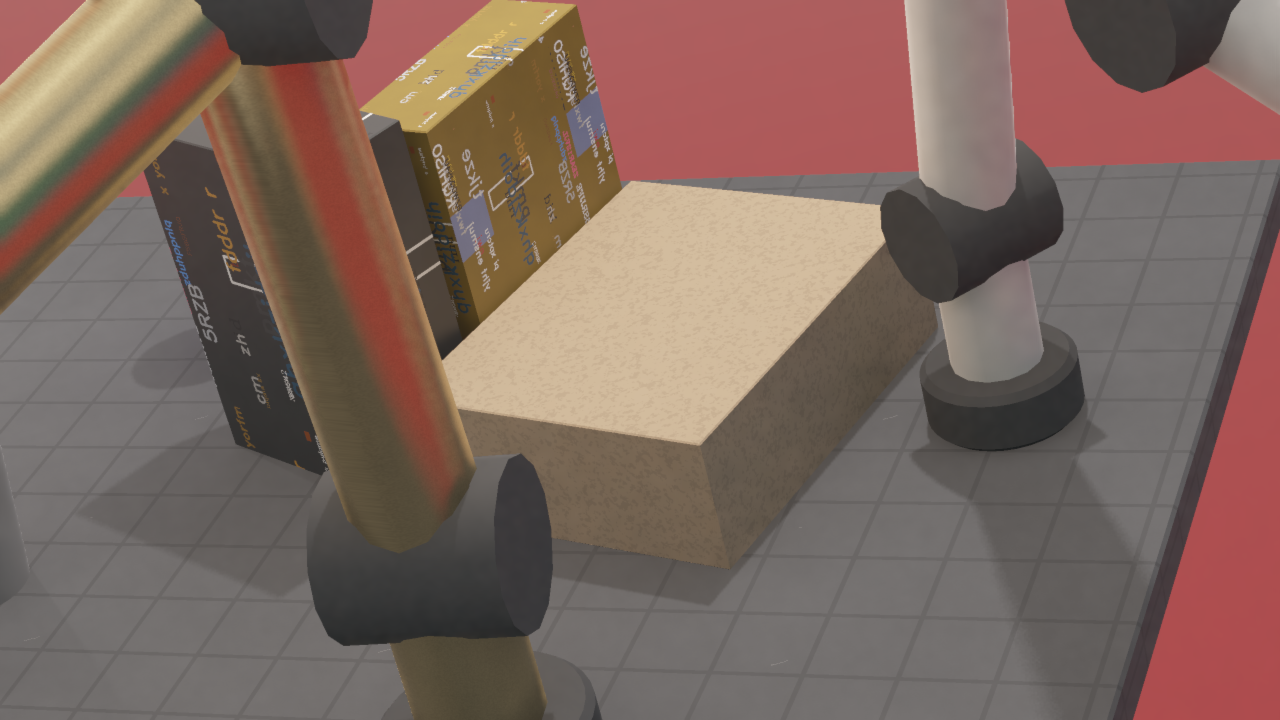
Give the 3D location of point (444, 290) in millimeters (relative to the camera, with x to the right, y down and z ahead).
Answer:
(-108, -38, 1682)

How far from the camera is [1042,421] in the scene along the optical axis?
1.615m

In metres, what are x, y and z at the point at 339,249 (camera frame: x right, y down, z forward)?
(-0.127, -0.047, 1.285)

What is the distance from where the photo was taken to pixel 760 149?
381.2 cm

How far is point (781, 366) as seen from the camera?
160.4 cm

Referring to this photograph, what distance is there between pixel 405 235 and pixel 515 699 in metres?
0.325

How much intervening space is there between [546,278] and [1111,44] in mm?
616

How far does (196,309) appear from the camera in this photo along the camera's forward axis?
1.753 metres

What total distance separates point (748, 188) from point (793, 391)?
351 millimetres

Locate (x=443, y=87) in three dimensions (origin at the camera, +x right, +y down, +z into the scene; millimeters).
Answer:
(-109, -151, 1687)

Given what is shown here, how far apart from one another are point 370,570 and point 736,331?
1.074 ft

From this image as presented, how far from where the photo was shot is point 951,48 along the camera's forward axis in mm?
1502

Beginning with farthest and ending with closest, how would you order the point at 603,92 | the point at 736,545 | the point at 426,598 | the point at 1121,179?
the point at 603,92, the point at 1121,179, the point at 736,545, the point at 426,598

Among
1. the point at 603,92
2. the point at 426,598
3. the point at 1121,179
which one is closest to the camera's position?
the point at 426,598

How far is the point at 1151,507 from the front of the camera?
1552 mm

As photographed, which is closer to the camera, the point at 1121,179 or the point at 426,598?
the point at 426,598

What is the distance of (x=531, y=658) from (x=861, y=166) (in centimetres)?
232.6

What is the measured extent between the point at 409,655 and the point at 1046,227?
0.417 metres

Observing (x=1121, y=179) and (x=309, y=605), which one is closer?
(x=309, y=605)

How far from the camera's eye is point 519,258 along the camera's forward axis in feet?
5.670

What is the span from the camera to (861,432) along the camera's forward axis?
1671 mm

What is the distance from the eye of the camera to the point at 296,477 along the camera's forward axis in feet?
5.773

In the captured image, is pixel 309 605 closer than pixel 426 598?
No
